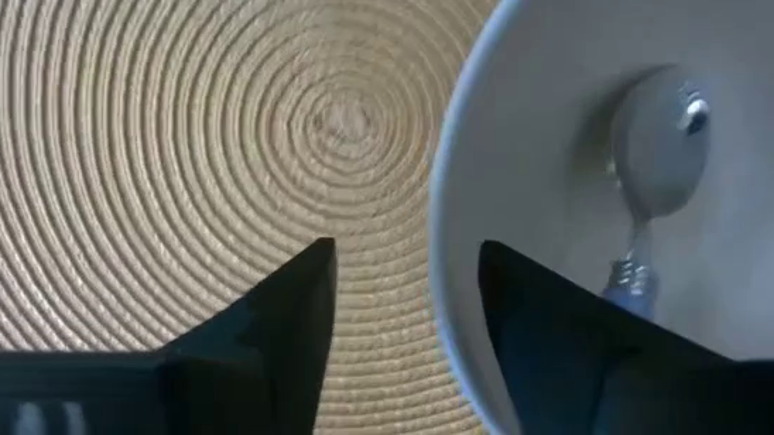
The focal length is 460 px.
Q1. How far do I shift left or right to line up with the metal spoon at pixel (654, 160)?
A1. right by 0.088 metres

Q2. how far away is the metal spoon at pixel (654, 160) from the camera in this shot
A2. about 0.159 metres

